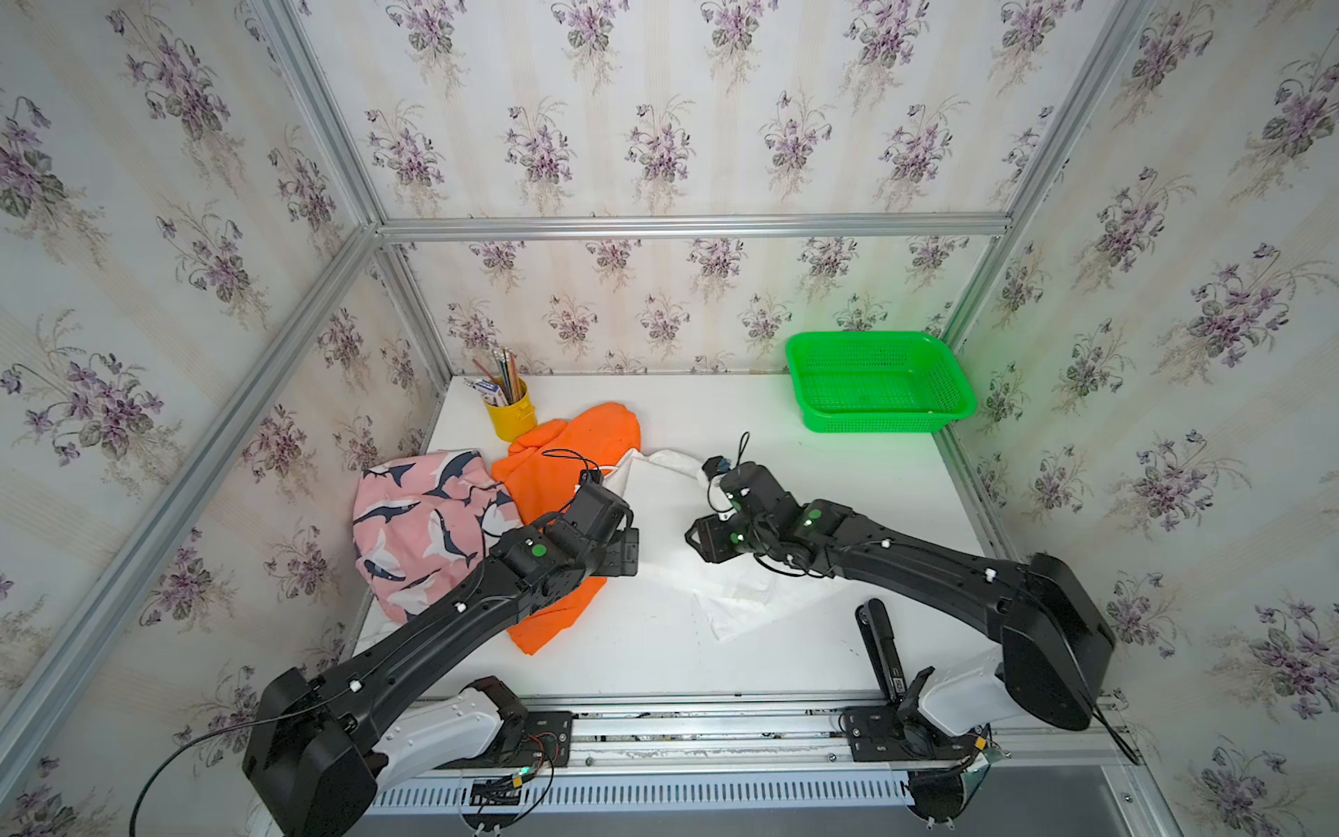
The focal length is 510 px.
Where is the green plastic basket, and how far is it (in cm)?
(846, 383), 122.7 cm
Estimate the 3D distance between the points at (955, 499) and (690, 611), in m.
0.589
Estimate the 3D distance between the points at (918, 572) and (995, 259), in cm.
80.4
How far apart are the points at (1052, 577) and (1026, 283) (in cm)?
74.5
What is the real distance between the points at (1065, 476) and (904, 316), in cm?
46.4
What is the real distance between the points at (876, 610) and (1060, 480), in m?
0.415
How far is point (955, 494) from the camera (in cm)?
103.1
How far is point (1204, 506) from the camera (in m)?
0.664
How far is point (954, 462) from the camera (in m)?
1.103
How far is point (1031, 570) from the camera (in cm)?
46.1
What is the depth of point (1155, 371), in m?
0.725
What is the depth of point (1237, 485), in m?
0.625
